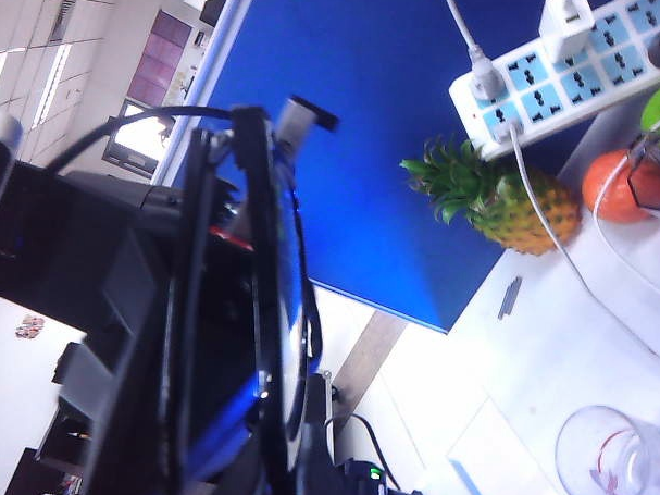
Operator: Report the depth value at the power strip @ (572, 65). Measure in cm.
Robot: about 52.6 cm
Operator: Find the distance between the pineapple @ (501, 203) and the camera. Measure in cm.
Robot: about 56.4 cm
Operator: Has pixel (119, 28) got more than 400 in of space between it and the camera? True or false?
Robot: false
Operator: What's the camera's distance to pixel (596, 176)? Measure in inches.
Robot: about 20.1 in
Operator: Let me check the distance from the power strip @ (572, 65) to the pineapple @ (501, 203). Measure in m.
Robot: about 0.161 m
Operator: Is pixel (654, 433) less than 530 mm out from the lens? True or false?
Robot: true
